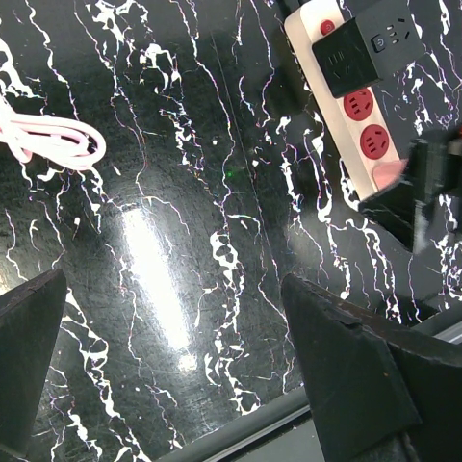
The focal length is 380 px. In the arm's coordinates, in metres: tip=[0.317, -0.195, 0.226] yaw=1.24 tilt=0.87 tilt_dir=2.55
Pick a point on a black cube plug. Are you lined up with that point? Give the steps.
Black cube plug: at (377, 42)
Spot straight below the gripper: (109, 246)
Error right in the picture ≈ 0.209 m
Error up in the picture ≈ 0.179 m
Picture right, in the arm's axes = (cos(yaw), sin(yaw)) = (cos(1.24), sin(1.24)) = (0.325, 0.946)
Picture up, in the arm's axes = (-sin(yaw), cos(yaw)) = (-0.946, 0.325)
Move = error right * picture right + error up * picture up = 0.209 * (0.325, 0.946) + 0.179 * (-0.946, 0.325) = (-0.101, 0.256) m
Goal = tip + move = (0.317, -0.195) + (-0.101, 0.256) = (0.216, 0.061) m
Distance to move = sqrt((-0.101)^2 + 0.256^2) = 0.275 m
Lined up (within 0.02 m)? 0.275 >= 0.02, so no
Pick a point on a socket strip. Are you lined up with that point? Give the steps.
Socket strip: at (303, 26)
Spot straight below the gripper: (109, 246)
Error right in the picture ≈ 0.181 m
Error up in the picture ≈ 0.218 m
Picture right, in the arm's axes = (cos(yaw), sin(yaw)) = (cos(1.24), sin(1.24)) = (0.325, 0.946)
Picture up, in the arm's axes = (-sin(yaw), cos(yaw)) = (-0.946, 0.325)
Move = error right * picture right + error up * picture up = 0.181 * (0.325, 0.946) + 0.218 * (-0.946, 0.325) = (-0.147, 0.242) m
Goal = tip + move = (0.317, -0.195) + (-0.147, 0.242) = (0.170, 0.047) m
Distance to move = sqrt((-0.147)^2 + 0.242^2) = 0.283 m
Lined up (within 0.02 m)? 0.283 >= 0.02, so no
